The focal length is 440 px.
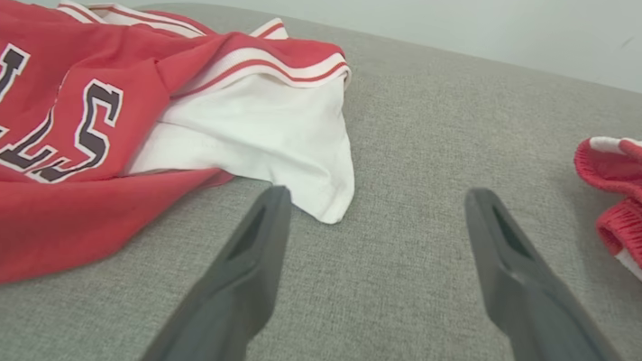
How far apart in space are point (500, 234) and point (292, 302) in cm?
11.6

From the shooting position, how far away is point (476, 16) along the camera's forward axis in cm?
56.5

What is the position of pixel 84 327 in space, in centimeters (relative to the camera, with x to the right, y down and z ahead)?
(-9.1, 5.7, 17.3)

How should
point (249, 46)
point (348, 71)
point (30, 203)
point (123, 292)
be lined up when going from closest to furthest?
1. point (30, 203)
2. point (123, 292)
3. point (249, 46)
4. point (348, 71)

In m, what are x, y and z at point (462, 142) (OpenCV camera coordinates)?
(0.090, -0.024, 0.270)

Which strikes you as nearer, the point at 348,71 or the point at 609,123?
the point at 348,71

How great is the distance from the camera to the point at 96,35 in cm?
25.0

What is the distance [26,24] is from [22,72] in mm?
25

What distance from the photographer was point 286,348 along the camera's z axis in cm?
16.9

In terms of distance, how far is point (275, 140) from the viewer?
0.22 m

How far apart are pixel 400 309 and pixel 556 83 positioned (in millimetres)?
288

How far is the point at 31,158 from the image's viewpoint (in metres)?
0.21

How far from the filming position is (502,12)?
55.4 centimetres

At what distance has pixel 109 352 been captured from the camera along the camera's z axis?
167mm

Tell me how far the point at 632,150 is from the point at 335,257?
0.15 meters

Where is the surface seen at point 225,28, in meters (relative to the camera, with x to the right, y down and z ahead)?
(-0.086, -0.139, 0.409)

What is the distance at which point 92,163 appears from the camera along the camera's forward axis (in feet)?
0.68

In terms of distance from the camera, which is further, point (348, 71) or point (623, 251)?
point (348, 71)

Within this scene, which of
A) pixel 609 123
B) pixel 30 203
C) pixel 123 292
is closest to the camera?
pixel 30 203

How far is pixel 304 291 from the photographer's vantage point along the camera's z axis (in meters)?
0.19

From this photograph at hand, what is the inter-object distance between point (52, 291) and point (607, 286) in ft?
0.80

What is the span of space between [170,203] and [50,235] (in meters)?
0.05

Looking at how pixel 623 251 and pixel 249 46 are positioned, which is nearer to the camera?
pixel 623 251
